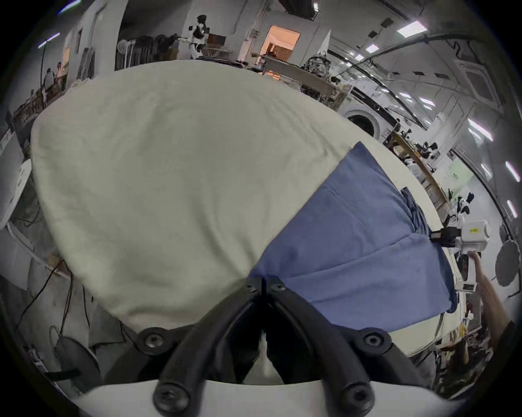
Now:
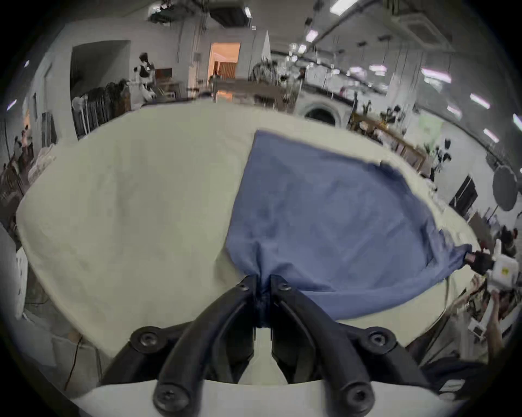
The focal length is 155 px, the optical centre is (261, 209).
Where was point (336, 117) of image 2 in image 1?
[375, 130]
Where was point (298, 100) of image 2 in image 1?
[345, 102]
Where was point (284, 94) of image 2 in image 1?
[332, 92]
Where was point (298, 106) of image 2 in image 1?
[343, 108]
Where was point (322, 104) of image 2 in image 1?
[366, 114]
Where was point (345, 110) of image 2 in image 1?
[386, 127]
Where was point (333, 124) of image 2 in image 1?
[371, 135]
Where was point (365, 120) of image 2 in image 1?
[402, 144]
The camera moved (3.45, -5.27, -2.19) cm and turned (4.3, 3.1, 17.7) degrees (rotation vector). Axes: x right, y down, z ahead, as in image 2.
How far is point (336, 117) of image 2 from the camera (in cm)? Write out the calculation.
In image 1: (375, 130)
Lens distortion: too large to triangulate
Depth by eye ≈ 129.0 cm
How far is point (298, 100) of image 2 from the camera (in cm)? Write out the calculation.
In image 1: (345, 102)
Lens distortion: too large to triangulate
Depth by eye ≈ 121.4 cm
